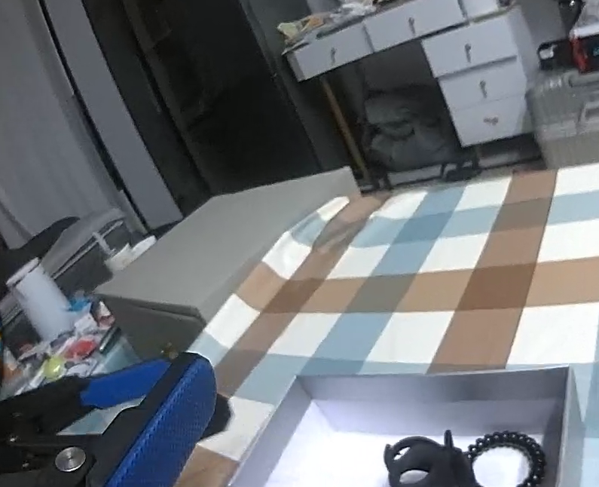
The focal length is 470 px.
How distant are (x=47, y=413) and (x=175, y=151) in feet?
8.998

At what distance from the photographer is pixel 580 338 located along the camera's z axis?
0.917 ft

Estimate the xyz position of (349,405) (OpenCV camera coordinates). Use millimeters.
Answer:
(30, 109, 300)

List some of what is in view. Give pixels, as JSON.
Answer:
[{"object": "black coil bracelet", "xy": [509, 470]}, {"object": "grey open box", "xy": [554, 462]}]

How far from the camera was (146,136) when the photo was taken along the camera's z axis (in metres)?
2.870

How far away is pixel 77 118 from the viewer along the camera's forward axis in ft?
10.136

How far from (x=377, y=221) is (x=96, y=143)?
3056 mm

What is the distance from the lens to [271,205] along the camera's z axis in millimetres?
770

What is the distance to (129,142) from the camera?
2.979 meters

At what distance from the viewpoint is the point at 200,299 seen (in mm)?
559

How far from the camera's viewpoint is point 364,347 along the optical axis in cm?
40.5

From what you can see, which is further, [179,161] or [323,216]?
[179,161]

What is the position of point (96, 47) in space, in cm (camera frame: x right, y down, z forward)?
(-141.2, -123.3, 267.6)

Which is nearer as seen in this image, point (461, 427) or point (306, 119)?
point (461, 427)

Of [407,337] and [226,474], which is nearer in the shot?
[226,474]

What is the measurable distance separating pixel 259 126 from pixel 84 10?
1.624 meters

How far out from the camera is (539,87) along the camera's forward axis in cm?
122.2

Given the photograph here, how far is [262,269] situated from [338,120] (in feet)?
5.407
